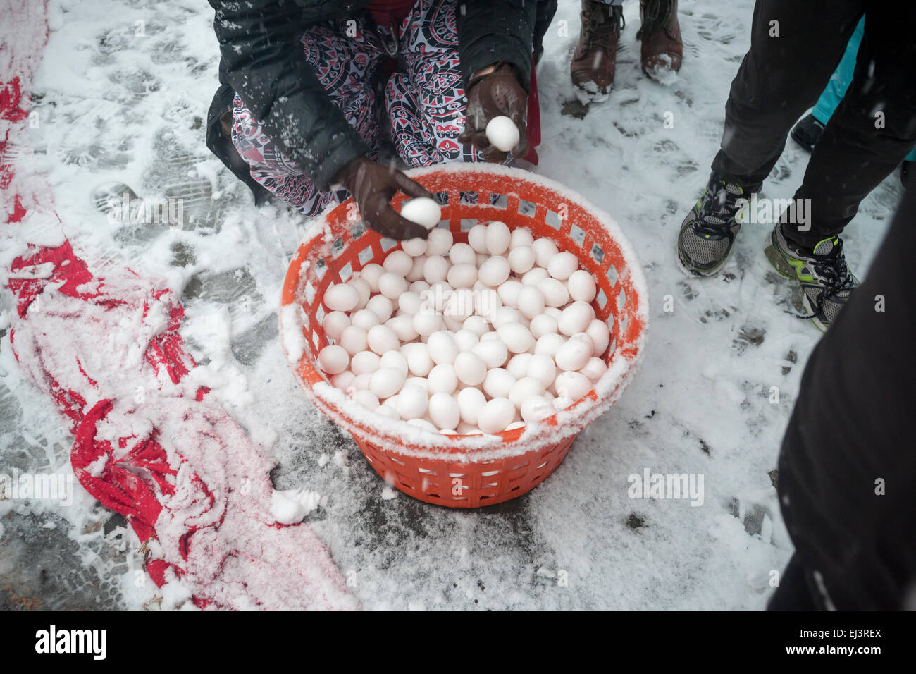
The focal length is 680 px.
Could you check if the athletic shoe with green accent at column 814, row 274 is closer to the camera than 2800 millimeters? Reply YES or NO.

YES

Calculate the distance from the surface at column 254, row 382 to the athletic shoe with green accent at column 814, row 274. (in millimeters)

1003

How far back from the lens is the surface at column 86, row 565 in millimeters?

1011

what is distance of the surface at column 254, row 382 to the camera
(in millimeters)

1172

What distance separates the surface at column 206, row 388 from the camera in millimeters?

1165

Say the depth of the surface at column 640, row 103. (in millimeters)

1507

